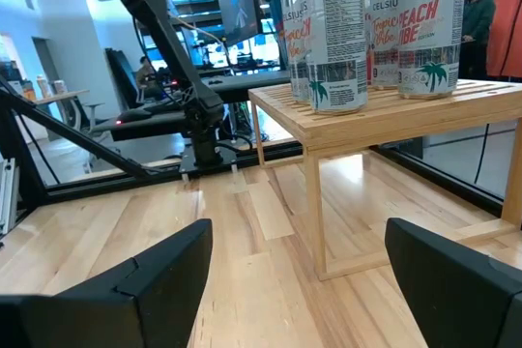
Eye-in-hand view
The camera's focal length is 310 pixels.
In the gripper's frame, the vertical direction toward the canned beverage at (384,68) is up.
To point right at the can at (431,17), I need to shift 13.5 cm to the right and 9.1 cm up.
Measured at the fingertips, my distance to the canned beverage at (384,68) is 34.5 cm.
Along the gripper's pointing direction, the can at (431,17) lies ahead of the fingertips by 22.1 cm.
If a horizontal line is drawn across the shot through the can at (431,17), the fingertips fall below it.
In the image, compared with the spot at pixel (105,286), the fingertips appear higher.
